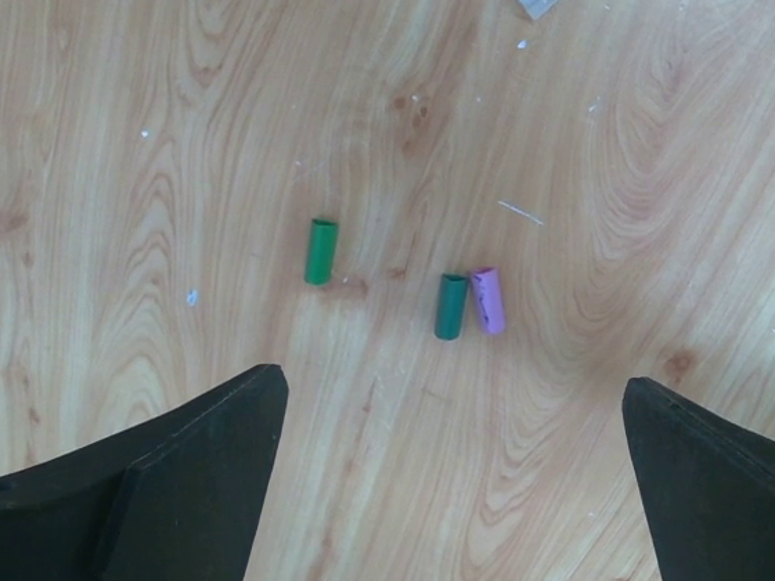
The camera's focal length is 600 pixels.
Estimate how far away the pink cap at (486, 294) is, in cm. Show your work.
Real size ≈ 3.1 cm
Opposite edges: (483, 269), (493, 333)
Size in pixels = √((493 - 483)² + (333 - 269)²) = 65 px
Distance = focal length × real size / size in pixels = 600 × 3.1 / 65 = 28.6 cm
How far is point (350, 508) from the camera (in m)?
0.34
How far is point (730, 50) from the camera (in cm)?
24.1
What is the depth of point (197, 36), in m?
0.27
